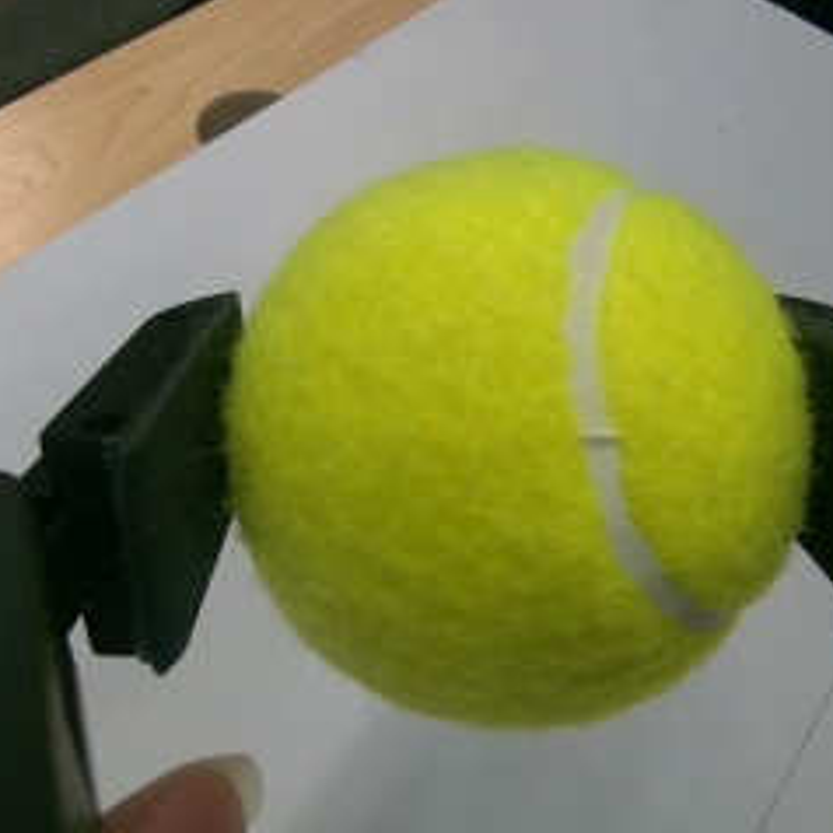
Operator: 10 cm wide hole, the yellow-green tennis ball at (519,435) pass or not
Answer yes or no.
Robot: yes
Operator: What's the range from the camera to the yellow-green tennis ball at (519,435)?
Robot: roughly 0.074 m
